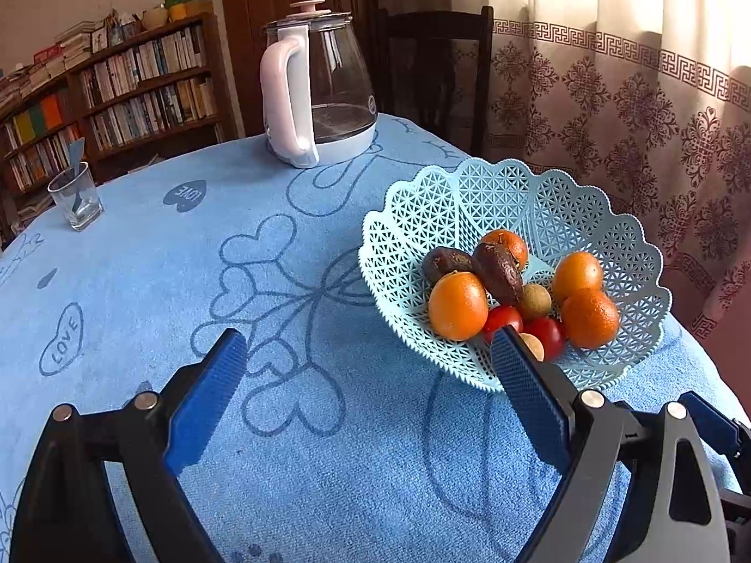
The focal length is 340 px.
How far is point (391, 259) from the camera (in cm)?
23.1
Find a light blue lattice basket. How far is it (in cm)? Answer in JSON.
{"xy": [561, 216], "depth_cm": 25.8}
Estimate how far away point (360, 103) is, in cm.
39.9
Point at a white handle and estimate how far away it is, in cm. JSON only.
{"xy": [285, 86], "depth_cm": 30.1}
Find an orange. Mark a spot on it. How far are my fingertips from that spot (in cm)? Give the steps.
Where the fingertips would meet: at (368, 325), depth ≈ 13.1 cm
Orange: at (458, 310), depth ≈ 18.2 cm
Forward = object depth − fingertip depth = 18.2 − 13.1 = 5.1 cm
Right of the fingertips ≈ 5.1 cm
Down from the fingertips ≈ 0.6 cm
Total distance = √(forward² + right² + down²) = √(5.1² + 5.1² + 0.6²) = 7.2 cm
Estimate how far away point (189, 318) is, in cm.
22.7
